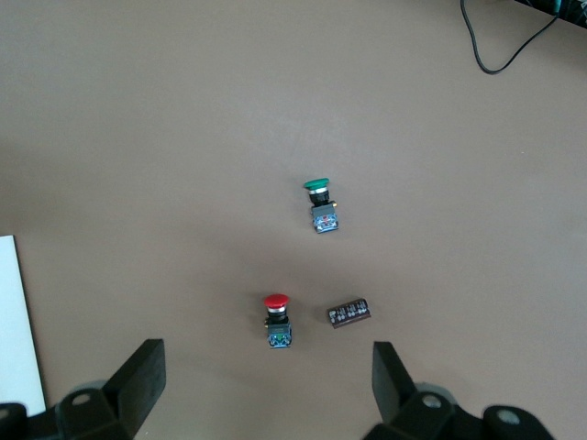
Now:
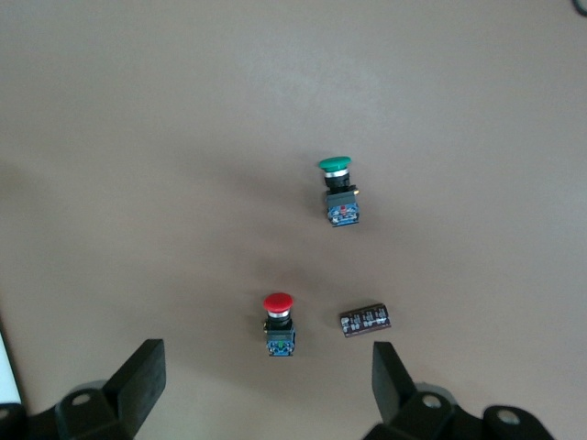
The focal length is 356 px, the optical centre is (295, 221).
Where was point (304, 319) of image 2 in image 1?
[298, 314]
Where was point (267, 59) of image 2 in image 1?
[261, 107]
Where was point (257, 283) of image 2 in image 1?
[257, 286]
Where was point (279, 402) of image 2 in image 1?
[279, 396]
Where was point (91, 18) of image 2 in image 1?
[128, 83]
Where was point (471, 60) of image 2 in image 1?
[414, 104]
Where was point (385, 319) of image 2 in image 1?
[365, 310]
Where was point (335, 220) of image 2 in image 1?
[319, 227]
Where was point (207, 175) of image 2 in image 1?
[216, 197]
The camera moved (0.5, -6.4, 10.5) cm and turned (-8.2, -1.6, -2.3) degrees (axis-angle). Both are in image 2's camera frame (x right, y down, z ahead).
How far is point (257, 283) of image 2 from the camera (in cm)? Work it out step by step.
Same point in image 1: (257, 286)
Lens distortion: small
Without the rotation = (257, 286) rotated by (8.2, 1.6, 2.3) degrees = (266, 233)
Shift in y = 233 - 283 = -50 px
Pixels from centre = 233 - 221 = 12 px
Depth = (focal length * move down - pixels from centre * move ahead) / shift = (356 * (-6.4) - 12 * 10.5) / (-50) = (-2278.4 - 126) / (-50) = -2404.4 / (-50) = 48.1 cm
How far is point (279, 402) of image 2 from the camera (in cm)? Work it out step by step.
Same point in image 1: (279, 396)
Lens distortion: small
Without the rotation = (279, 396) rotated by (8.2, 1.6, 2.3) degrees = (284, 336)
Shift in y = 336 - 402 = -66 px
Pixels from centre = 336 - 221 = 115 px
Depth = (focal length * move down - pixels from centre * move ahead) / shift = (356 * (-6.4) - 115 * 10.5) / (-66) = (-2278.4 - 1207.5) / (-66) = -3485.9 / (-66) = 52.8 cm
